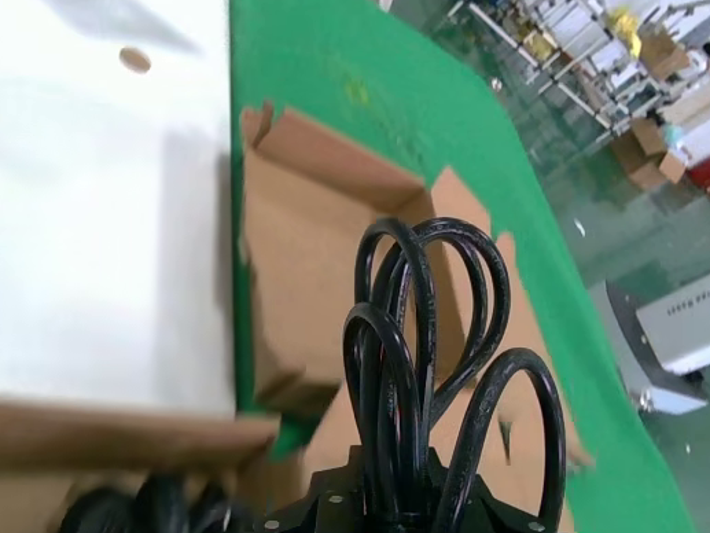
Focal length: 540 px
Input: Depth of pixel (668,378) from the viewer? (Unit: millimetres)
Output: 2228 mm
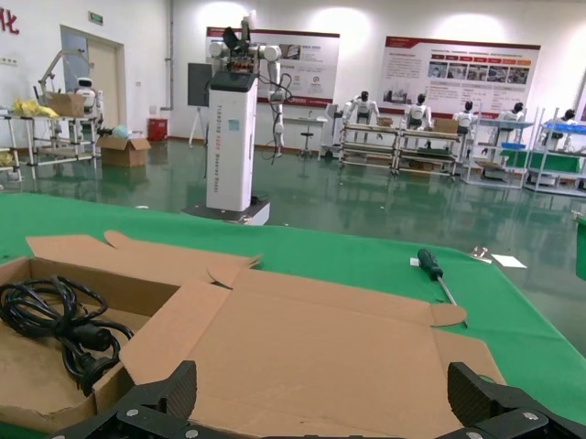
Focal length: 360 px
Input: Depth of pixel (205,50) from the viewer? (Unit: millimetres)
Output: 6760 mm
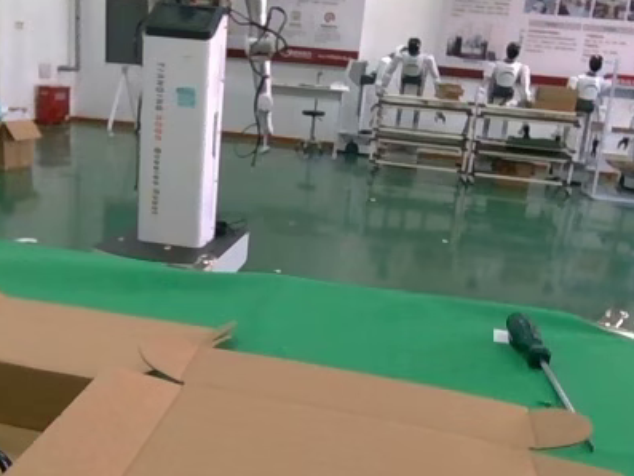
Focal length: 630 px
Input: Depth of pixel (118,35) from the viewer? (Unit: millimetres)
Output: 6721 mm
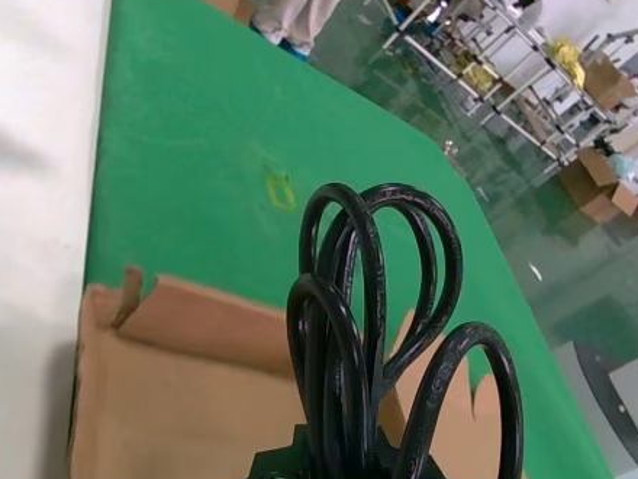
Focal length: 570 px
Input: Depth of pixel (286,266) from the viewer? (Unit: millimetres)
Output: 474 mm
